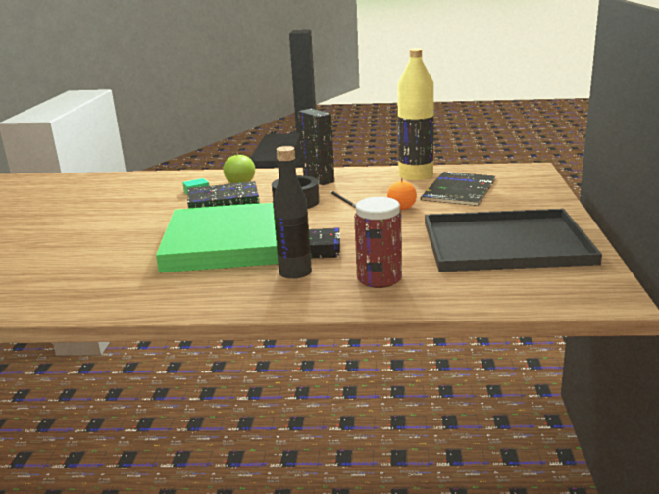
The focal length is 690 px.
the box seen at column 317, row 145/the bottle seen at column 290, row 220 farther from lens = the box
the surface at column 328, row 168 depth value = 1.71 m
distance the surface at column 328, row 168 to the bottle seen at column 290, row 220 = 0.53 m
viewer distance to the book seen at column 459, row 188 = 1.62 m
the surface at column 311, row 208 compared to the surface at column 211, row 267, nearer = the surface at column 211, row 267
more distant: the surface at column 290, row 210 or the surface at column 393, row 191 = the surface at column 393, row 191
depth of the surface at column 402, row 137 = 1.69 m
